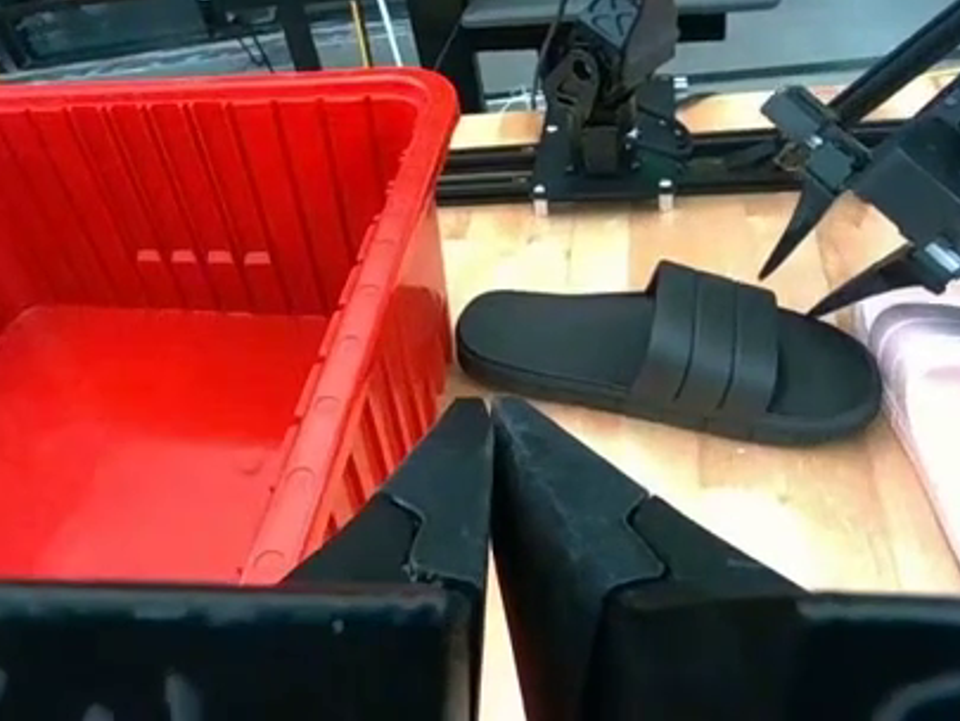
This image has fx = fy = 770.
Check whether the width of the black slide at 686,354 is under 3 inches.
no
From the image, estimate how long the black slide at 686,354 really is. I need it in inches.
approximately 10.4 inches
Depth of the black slide at 686,354 from the viewer (inches)?
approximately 18.0 inches
